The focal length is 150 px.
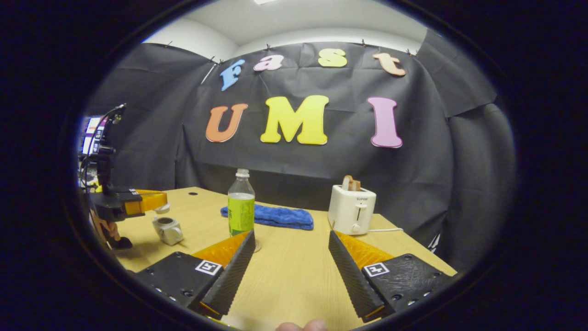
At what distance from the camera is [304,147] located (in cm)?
71.9

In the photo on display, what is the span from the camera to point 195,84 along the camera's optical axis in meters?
0.991

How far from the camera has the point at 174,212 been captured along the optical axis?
1.307 feet

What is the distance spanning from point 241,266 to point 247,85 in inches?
47.01

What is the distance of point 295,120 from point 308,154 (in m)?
0.228

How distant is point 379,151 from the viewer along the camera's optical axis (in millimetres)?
595

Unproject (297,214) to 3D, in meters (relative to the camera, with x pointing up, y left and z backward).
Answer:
(-0.198, -0.009, -0.548)

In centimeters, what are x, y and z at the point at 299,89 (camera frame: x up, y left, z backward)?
(55.1, -2.8, -77.5)

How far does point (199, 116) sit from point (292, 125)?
90.4cm

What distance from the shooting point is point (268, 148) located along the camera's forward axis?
2.536ft

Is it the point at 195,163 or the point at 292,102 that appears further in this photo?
the point at 195,163

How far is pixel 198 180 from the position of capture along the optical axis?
3.053ft

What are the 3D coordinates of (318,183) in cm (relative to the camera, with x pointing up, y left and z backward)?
(-7.3, -10.8, -68.6)

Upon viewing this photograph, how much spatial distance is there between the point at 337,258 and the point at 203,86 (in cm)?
173.3

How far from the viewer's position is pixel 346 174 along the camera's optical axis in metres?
0.648

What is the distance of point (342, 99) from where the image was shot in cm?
69.0

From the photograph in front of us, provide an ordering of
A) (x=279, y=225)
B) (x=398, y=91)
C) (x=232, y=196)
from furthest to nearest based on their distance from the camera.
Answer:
(x=398, y=91) > (x=279, y=225) > (x=232, y=196)

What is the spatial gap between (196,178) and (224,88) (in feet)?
2.873

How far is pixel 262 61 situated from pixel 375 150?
1.191m

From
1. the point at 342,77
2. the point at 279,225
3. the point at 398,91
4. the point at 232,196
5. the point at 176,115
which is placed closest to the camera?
the point at 232,196

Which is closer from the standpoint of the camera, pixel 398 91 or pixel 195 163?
pixel 398 91

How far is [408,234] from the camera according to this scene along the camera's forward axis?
1.649 feet

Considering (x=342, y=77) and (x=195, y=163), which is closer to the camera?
(x=342, y=77)
